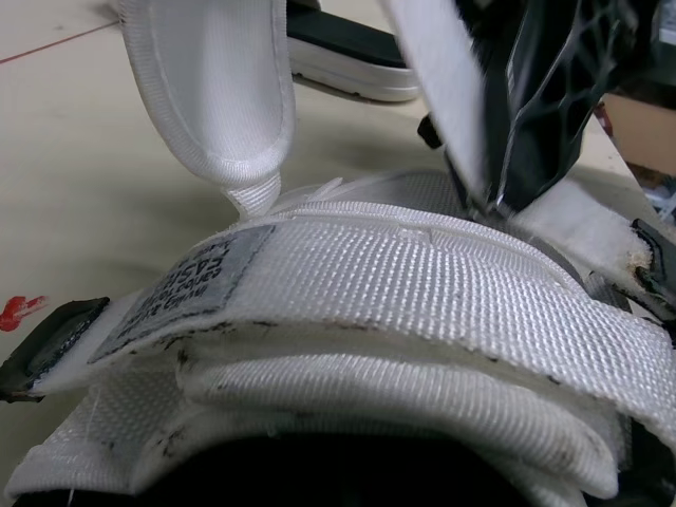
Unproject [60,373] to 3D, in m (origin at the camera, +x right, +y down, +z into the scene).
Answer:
(-0.051, 0.022, 0.075)

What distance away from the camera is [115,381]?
70 millimetres

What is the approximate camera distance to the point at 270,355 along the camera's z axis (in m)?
0.06

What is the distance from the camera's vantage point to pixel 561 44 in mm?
75

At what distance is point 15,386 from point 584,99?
0.408ft

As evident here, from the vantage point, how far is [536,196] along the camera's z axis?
81 millimetres

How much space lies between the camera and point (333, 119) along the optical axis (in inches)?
9.00

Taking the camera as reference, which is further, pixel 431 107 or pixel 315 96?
pixel 315 96

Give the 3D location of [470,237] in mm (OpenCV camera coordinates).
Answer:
(20, -2, 65)

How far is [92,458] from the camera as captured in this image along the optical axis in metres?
0.06

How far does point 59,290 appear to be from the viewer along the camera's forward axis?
11.1cm

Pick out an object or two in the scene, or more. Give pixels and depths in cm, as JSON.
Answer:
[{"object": "grey label", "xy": [201, 281], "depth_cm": 6.5}]

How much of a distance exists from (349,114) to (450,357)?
20.7 centimetres

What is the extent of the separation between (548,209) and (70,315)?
0.331ft

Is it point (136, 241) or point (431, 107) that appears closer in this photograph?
point (431, 107)

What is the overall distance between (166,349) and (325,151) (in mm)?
151

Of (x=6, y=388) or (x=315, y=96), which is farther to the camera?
(x=315, y=96)

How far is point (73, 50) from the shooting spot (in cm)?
22.5
